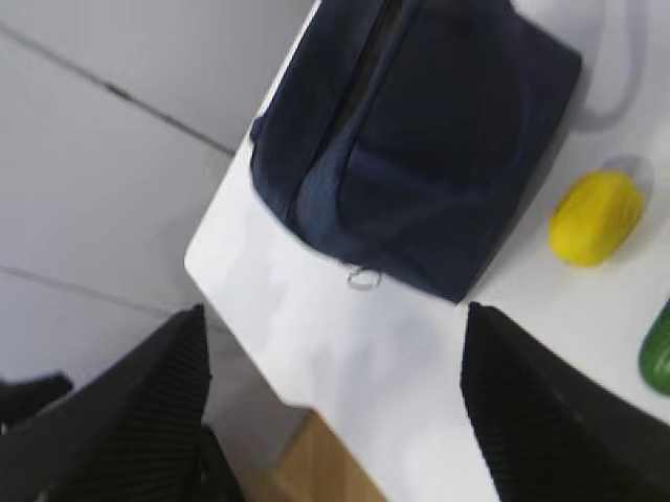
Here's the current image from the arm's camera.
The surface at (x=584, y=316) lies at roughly 14.1 inches from the camera.
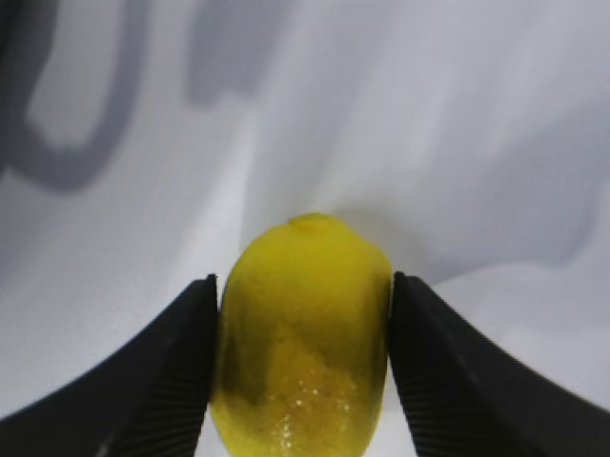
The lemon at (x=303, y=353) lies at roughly 4.0 inches from the camera.
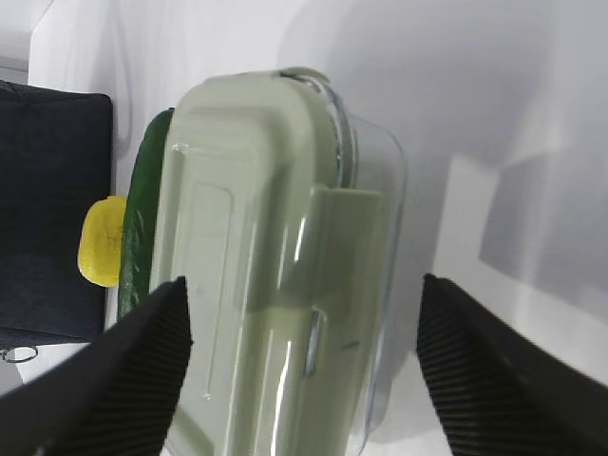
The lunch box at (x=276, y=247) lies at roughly 5.2 inches from the camera.
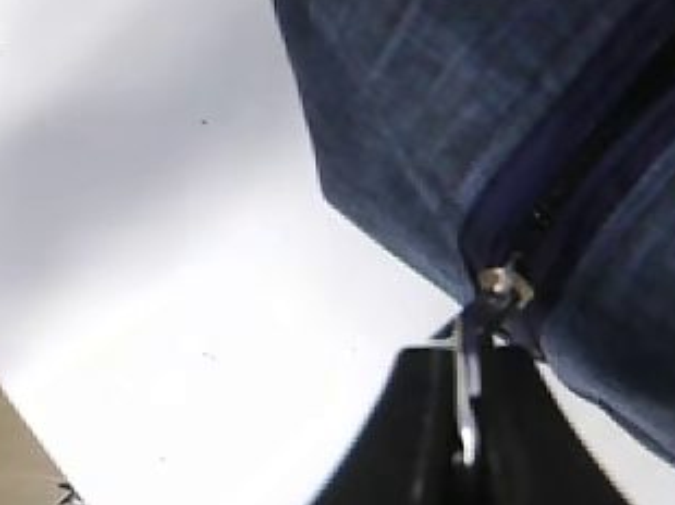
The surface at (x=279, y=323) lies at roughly 12.1 inches from the camera.
